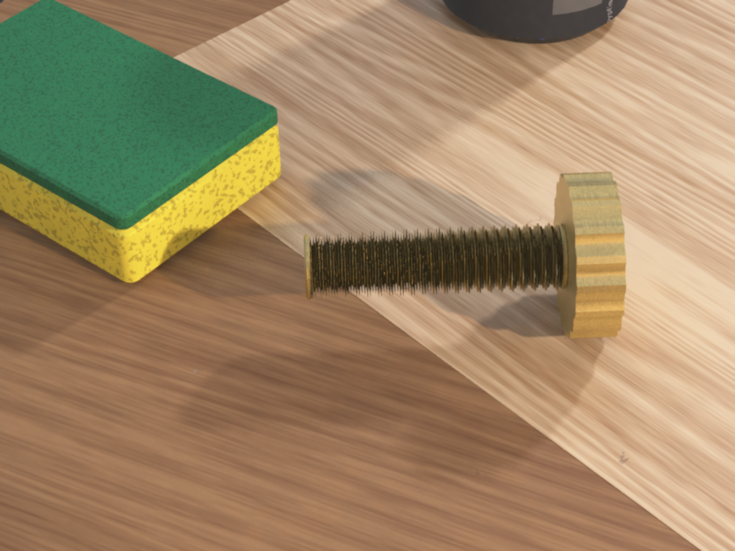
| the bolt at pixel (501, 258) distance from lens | 18.9 inches |
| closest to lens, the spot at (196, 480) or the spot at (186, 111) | The spot at (196, 480) |
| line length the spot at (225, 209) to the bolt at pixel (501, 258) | 4.1 inches |
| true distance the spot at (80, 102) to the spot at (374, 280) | 4.9 inches |
